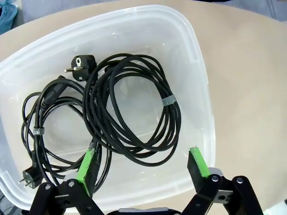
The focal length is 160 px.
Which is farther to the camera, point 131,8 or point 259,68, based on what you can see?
point 259,68

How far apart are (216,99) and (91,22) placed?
235mm

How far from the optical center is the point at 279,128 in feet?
0.973

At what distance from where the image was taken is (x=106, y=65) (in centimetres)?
20.5

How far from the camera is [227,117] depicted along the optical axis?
0.280 metres

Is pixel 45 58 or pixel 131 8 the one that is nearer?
pixel 131 8

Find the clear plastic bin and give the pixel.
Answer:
(197, 58)

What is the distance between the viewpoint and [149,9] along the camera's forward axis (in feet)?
0.426

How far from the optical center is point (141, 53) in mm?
235

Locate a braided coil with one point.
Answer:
(134, 112)

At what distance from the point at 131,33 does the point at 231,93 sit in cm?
20.9

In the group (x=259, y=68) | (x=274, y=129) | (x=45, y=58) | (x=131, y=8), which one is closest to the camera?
(x=131, y=8)

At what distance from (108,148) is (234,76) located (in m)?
0.248

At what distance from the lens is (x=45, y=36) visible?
13.0 centimetres

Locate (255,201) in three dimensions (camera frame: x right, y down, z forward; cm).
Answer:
(6.4, 5.2, 6.6)

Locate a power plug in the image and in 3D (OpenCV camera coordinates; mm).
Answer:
(80, 64), at (-83, -61, 199)

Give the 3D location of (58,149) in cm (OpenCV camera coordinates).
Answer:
(-15.6, 7.1, 26.6)

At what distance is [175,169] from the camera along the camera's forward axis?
0.987ft

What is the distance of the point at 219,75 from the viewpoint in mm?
261

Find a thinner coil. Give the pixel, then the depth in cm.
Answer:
(42, 129), 21.2 cm

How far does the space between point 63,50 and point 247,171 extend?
44.1cm
